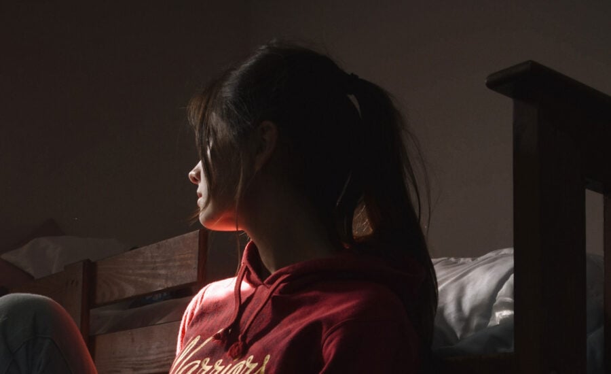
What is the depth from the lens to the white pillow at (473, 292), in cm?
97.6
